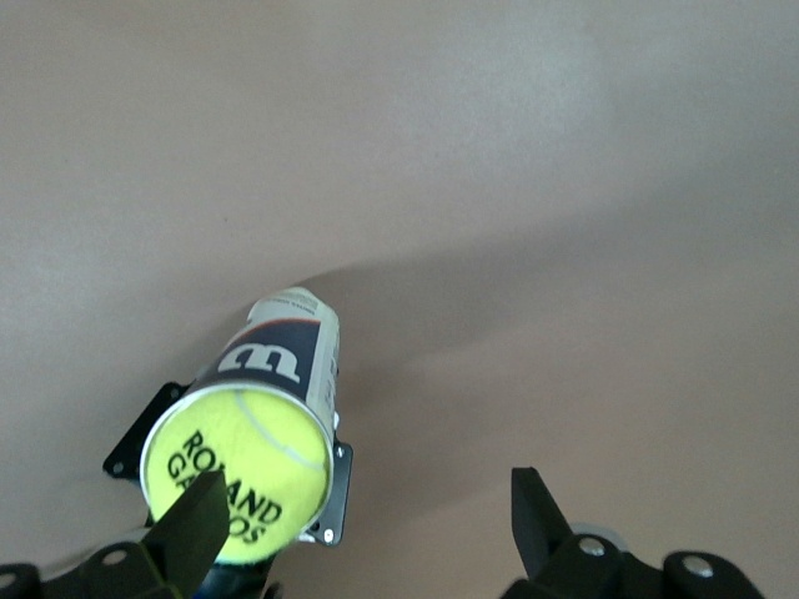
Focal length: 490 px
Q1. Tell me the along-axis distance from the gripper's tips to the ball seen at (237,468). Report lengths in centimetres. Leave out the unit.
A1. 2

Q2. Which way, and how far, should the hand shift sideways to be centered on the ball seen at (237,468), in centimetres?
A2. 5 left

